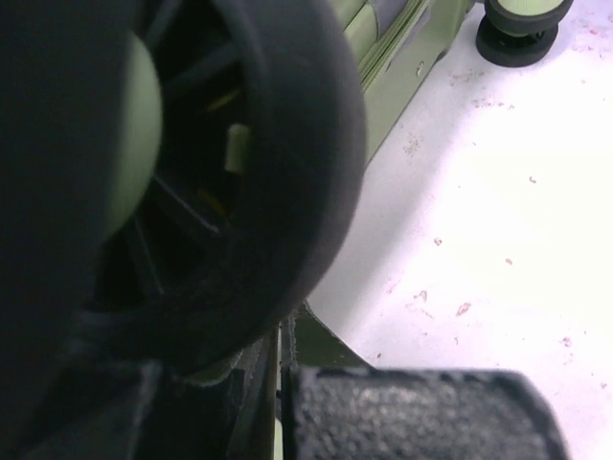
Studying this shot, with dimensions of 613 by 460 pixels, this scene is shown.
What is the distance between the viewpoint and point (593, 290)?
238 mm

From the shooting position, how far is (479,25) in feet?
1.08

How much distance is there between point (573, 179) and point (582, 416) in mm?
144

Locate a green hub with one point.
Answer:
(137,139)

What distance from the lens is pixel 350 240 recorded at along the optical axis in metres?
0.27

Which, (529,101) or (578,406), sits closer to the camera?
(578,406)

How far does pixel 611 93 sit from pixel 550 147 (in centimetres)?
6.6

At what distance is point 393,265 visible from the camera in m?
0.26

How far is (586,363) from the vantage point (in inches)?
8.73

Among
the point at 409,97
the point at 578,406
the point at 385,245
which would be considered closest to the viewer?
the point at 578,406

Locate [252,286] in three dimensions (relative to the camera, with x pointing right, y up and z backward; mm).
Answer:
(-7, -7, -50)

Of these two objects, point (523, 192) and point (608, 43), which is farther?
point (608, 43)

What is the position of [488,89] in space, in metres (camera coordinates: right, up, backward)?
(0.135, 0.105, -0.314)

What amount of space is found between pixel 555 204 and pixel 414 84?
122 mm

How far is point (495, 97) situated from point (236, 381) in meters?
0.31

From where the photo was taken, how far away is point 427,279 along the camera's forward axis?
9.98 inches

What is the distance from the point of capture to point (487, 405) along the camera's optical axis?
0.03 metres

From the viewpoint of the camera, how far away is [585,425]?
8.23 inches
